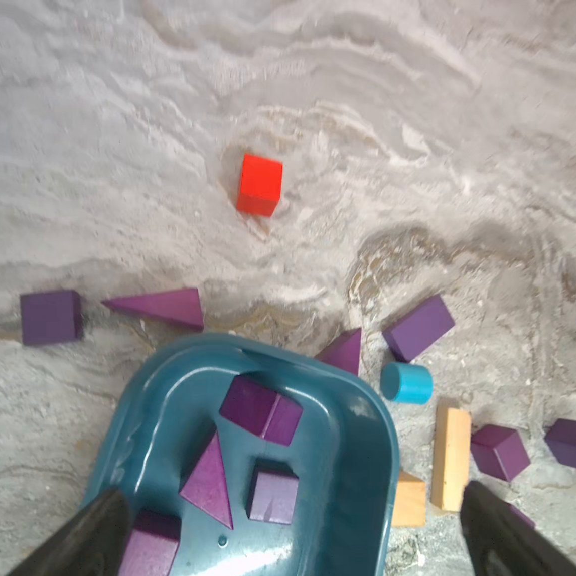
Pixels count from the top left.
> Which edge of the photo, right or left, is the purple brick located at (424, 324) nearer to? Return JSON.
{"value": "right"}
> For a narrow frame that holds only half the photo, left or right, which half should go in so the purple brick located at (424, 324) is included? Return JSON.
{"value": "right"}
